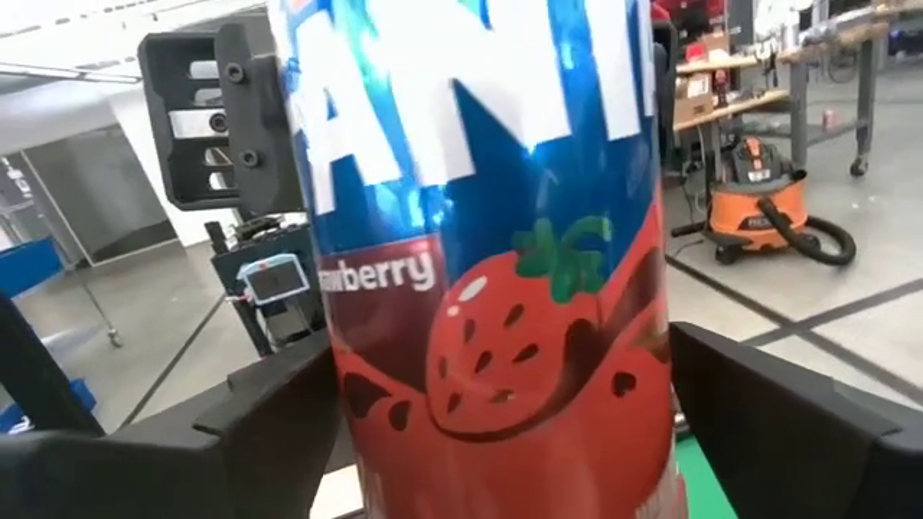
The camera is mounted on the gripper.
offset from gripper axis to the can: Left by 0 in and up by 1 in
the can observed depth: 3 in
